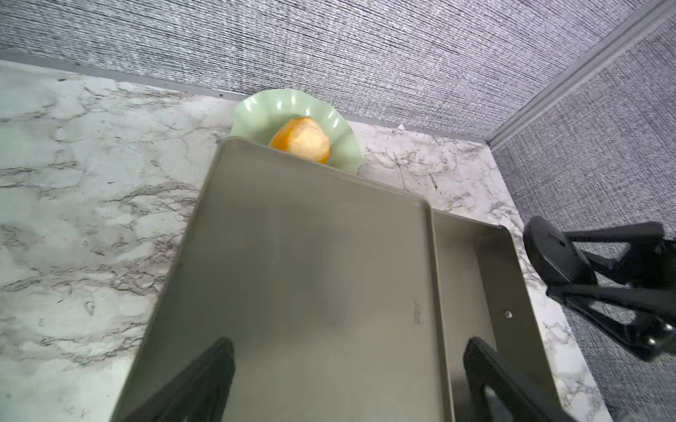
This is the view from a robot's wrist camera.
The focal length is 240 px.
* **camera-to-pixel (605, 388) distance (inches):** 21
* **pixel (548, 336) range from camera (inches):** 21
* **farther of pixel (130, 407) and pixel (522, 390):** pixel (130, 407)
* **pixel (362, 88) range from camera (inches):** 21
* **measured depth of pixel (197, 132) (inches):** 16
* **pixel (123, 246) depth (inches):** 12
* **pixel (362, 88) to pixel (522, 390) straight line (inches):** 22
